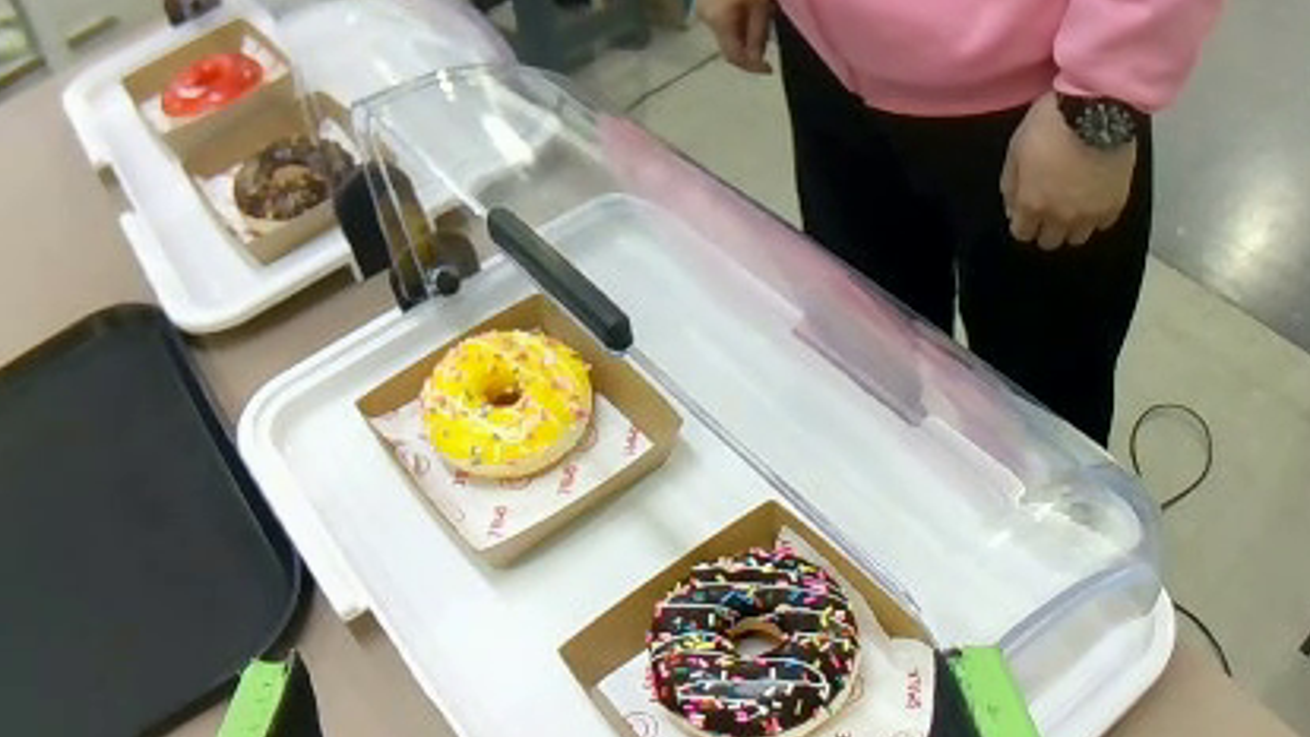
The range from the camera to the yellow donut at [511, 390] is 63.1 cm.
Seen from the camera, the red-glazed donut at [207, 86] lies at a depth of 94.4 cm.
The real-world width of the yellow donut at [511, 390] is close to 9.1 cm.
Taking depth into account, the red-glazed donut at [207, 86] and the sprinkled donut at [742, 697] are 74.1 cm apart.
